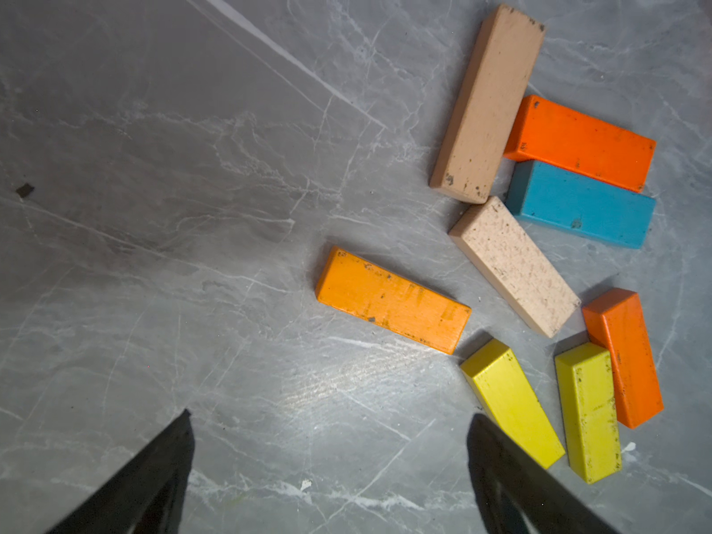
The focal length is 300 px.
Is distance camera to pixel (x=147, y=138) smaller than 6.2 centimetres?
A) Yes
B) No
B) No
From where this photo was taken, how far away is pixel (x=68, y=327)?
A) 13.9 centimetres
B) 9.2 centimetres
A) 13.9 centimetres
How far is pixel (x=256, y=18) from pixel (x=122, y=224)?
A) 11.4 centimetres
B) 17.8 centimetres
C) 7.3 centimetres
A) 11.4 centimetres
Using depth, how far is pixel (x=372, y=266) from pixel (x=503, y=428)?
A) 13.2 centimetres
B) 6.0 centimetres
A) 13.2 centimetres
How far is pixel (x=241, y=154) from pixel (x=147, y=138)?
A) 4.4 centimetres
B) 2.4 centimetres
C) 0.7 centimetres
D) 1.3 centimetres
A) 4.4 centimetres
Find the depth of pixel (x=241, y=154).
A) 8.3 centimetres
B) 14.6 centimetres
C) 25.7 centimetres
B) 14.6 centimetres
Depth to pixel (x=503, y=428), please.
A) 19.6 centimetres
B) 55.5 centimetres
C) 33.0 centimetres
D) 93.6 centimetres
A) 19.6 centimetres
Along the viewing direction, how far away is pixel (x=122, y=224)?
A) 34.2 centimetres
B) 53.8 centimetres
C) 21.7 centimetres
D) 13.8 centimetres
D) 13.8 centimetres
